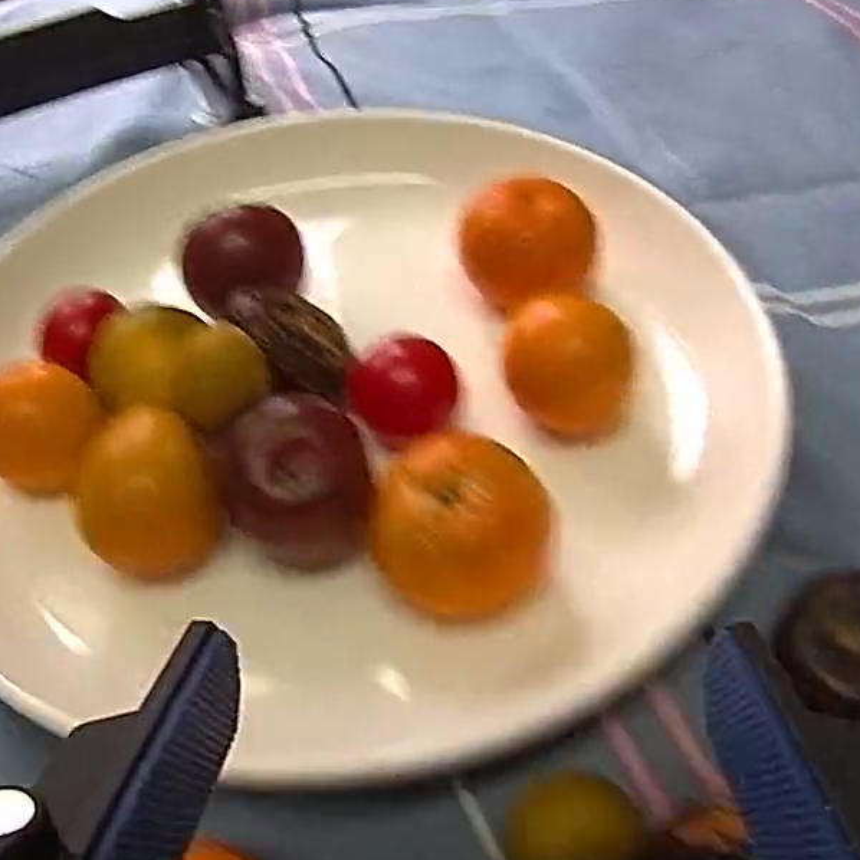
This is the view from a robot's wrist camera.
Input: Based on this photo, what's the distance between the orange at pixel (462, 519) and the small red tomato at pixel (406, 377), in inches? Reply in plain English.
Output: roughly 2.1 in
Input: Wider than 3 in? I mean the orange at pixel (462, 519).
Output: No
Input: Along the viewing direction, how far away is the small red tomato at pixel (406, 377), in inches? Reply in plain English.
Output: Estimated at 9.1 in.
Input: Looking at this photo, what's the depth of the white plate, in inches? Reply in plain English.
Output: I'd estimate 7.7 in.
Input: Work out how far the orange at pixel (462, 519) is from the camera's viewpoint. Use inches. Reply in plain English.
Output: 7.6 in or so.
